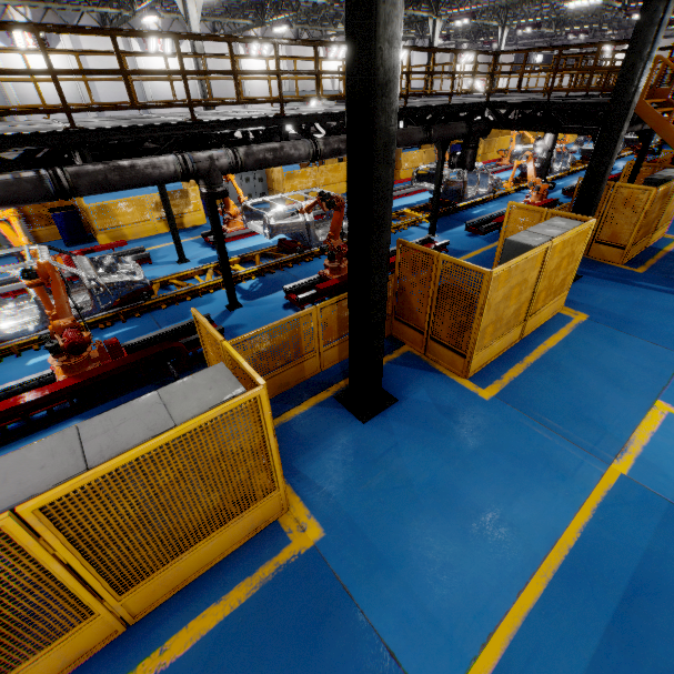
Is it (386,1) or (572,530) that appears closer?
(386,1)

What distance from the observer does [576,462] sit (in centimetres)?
527

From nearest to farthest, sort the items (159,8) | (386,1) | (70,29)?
(386,1) < (70,29) < (159,8)

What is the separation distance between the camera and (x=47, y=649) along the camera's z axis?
3315mm

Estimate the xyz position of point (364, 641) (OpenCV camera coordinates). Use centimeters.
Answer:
(29, 311, 368)

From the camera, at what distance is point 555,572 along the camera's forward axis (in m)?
4.12

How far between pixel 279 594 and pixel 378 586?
3.66 feet

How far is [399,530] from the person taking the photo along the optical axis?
4564 mm

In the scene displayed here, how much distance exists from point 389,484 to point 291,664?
2.24 meters

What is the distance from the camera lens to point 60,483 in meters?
2.80

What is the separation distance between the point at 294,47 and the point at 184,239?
1104 inches

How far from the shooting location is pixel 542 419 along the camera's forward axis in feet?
19.6

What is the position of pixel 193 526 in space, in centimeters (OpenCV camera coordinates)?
(-158, 210, 398)

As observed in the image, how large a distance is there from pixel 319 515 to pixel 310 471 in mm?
686

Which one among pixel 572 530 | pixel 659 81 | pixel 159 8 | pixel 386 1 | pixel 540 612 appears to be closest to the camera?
pixel 386 1

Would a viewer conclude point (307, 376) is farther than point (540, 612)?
Yes

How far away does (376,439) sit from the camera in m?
5.74

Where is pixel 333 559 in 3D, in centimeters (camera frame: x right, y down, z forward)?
(-3, 267, 432)

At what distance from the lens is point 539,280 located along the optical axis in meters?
6.92

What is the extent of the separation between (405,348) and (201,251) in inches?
339

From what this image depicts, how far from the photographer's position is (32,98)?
2294cm

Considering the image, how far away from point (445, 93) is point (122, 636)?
13575mm
